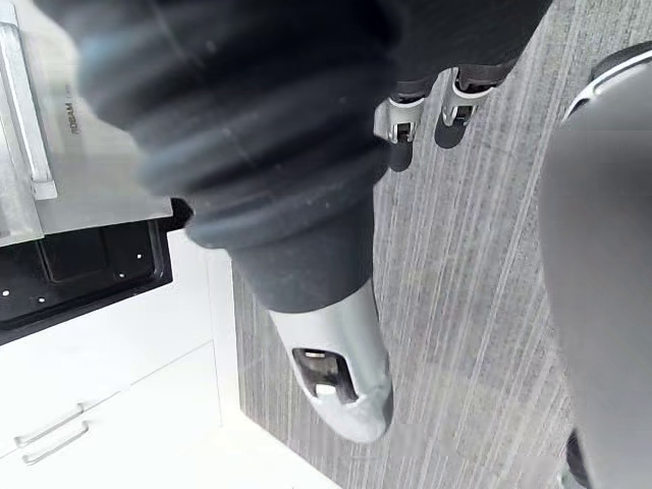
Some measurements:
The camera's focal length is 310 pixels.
[request] For the spot at pixel (223, 306) and the spot at pixel (323, 297), how much farther from the camera is the first? I need it in cm. Leave out the unit.
[reply] 100.6
[request] For the spot at pixel (491, 338) and the spot at pixel (303, 371), how much farther from the camera is the first? I need it in cm. Leave out the unit.
[reply] 53.8
[request] For the spot at pixel (247, 380) and the spot at pixel (127, 405), how much farther from the camera is the first? I need it in cm. Leave out the unit.
[reply] 32.5
[request] Give the depth of the spot at pixel (518, 439) relative to the camera. I need it in cm. Leave out the unit.
[reply] 64.5
[request] How much is the distance from the spot at pixel (247, 380) to the spot at pixel (323, 297)? I need it in cm. Leave out the unit.
[reply] 126.5
[request] how far is it the spot at pixel (518, 439) to the spot at pixel (127, 405)
I need it in cm. Leave out the unit.
[reply] 99.7
